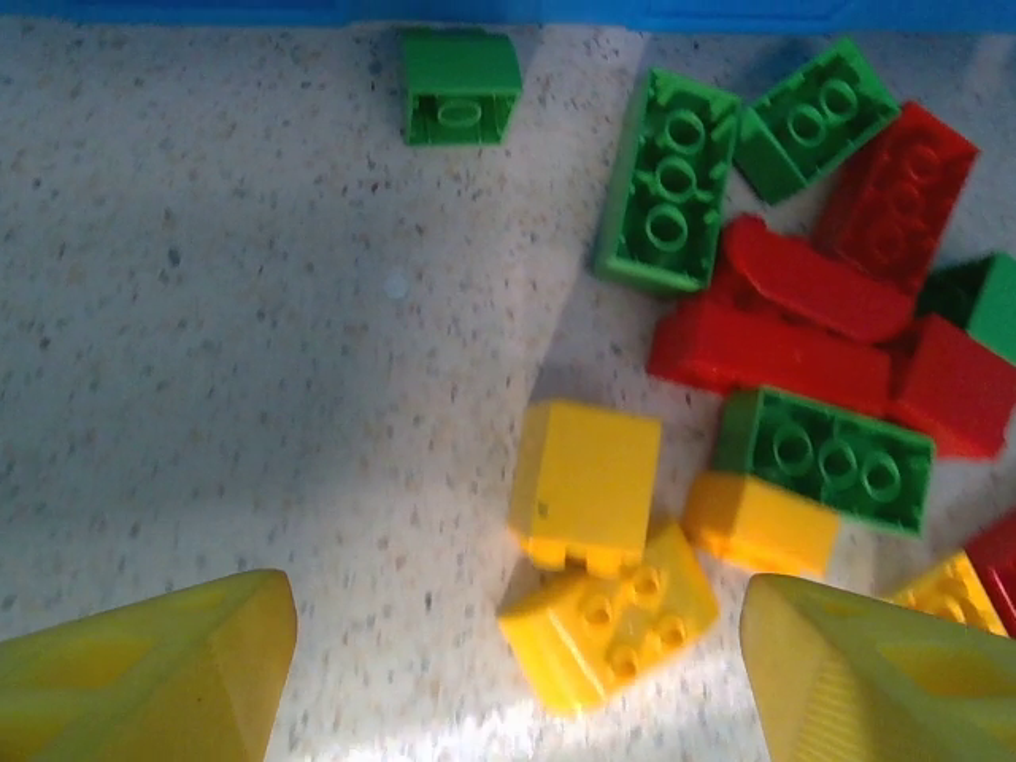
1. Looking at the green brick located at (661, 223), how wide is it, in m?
About 0.034 metres, judging by the image.
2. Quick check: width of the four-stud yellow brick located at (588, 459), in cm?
I'd say 3.9 centimetres.
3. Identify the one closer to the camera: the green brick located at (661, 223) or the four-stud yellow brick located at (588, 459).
Closer: the four-stud yellow brick
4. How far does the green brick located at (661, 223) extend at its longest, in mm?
About 67 millimetres, I think.
